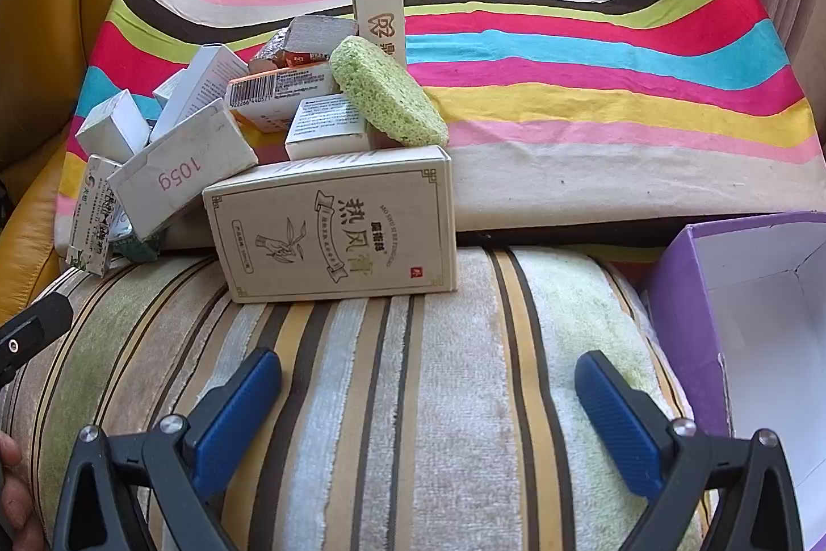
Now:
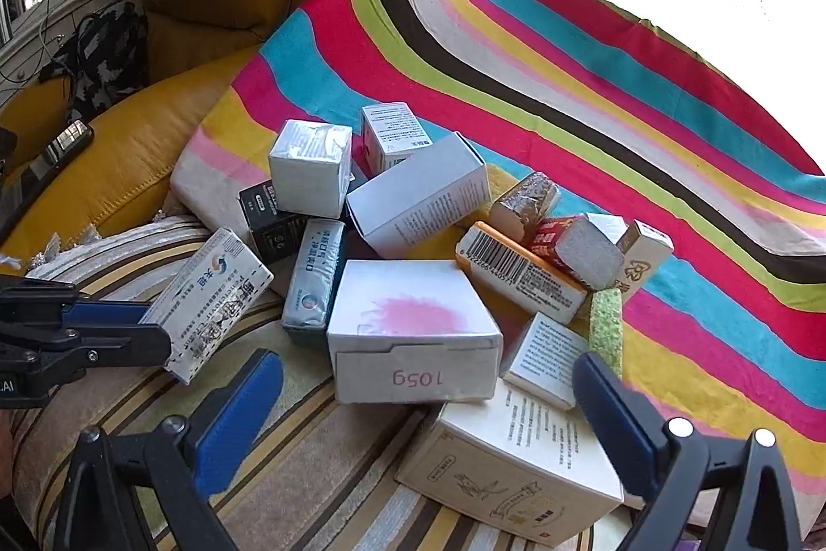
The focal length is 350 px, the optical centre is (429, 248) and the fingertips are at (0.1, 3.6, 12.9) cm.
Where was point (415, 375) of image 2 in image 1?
[175, 171]
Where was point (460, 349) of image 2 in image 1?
[195, 127]
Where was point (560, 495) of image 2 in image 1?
[359, 191]
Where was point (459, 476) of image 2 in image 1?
[259, 241]
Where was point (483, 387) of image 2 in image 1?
[236, 150]
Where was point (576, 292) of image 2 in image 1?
[323, 66]
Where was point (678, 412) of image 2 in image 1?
[548, 122]
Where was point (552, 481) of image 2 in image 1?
[332, 178]
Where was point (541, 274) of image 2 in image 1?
[288, 75]
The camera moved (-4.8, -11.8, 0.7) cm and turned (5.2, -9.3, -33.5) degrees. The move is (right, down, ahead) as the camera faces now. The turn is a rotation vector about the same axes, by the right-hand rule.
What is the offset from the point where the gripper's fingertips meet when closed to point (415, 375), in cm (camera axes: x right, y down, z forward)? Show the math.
In image 1: (175, 171)
Lens distortion: too large to triangulate
Depth ≈ 12.6 cm
Right of the camera ≈ -0.5 cm
Down from the camera ≈ 4.8 cm
From the fingertips = (right, down, depth) − fingertips = (-0.5, 4.8, 12.6) − (0.1, 3.6, 12.9) = (-0.6, 1.2, -0.3) cm
Between the fingers? maybe
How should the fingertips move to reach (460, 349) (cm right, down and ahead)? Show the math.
In image 1: (195, 127)
Lens distortion: too large to triangulate
Depth ≈ 12.6 cm
Right of the camera ≈ 1.2 cm
Down from the camera ≈ 3.8 cm
From the fingertips = (right, down, depth) − fingertips = (1.2, 3.8, 12.6) − (0.1, 3.6, 12.9) = (1.1, 0.2, -0.3) cm
Between the fingers? yes
